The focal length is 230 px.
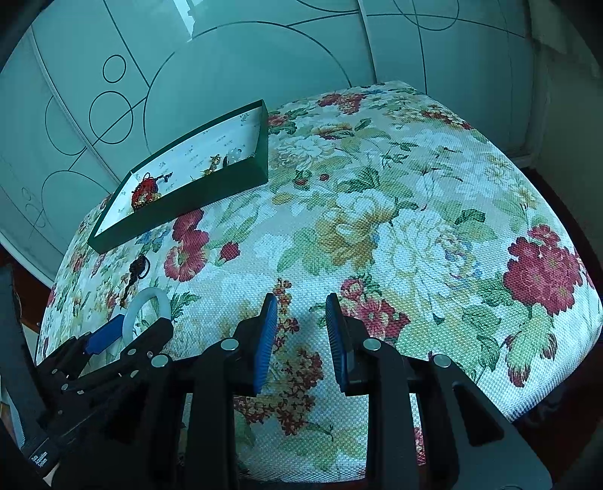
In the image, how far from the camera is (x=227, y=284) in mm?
175

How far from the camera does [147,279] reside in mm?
209

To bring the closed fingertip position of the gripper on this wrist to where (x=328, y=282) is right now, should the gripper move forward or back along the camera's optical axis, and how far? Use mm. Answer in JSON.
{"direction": "forward", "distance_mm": 23}

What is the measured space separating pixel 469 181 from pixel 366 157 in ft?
0.353

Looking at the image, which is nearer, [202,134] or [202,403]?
[202,403]

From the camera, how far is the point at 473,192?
6.30 inches

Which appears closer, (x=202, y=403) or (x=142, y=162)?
(x=202, y=403)

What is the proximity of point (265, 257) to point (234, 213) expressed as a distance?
0.074 meters

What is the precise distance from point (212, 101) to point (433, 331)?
0.531 metres

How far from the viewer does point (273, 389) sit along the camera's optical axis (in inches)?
4.67

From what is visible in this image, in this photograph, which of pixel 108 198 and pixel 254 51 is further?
pixel 108 198

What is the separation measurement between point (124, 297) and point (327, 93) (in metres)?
0.464

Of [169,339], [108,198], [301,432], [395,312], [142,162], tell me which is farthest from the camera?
[108,198]

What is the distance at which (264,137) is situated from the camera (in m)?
0.261

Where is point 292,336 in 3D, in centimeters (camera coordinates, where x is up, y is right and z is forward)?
(-5.8, -0.6, 13.7)

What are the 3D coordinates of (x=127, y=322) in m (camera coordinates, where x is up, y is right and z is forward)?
(-0.080, -0.178, 0.177)

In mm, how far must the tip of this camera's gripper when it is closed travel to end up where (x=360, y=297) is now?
37

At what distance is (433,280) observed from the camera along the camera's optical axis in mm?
131

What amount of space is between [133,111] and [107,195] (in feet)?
1.036

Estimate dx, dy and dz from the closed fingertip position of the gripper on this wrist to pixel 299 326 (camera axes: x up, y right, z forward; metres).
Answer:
(-0.016, -0.003, 0.010)

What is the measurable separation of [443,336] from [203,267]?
19.3cm

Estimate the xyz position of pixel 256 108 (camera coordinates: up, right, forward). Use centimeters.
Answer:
(23.6, -8.0, 35.3)

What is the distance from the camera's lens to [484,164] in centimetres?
17.3

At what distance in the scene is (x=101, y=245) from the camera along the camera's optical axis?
0.893 ft

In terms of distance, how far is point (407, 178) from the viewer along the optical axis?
190 millimetres

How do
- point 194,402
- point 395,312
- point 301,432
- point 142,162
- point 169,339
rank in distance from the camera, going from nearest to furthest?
1. point 194,402
2. point 301,432
3. point 395,312
4. point 169,339
5. point 142,162

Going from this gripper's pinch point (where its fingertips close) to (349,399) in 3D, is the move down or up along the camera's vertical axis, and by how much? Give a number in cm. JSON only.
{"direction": "down", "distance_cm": 4.9}
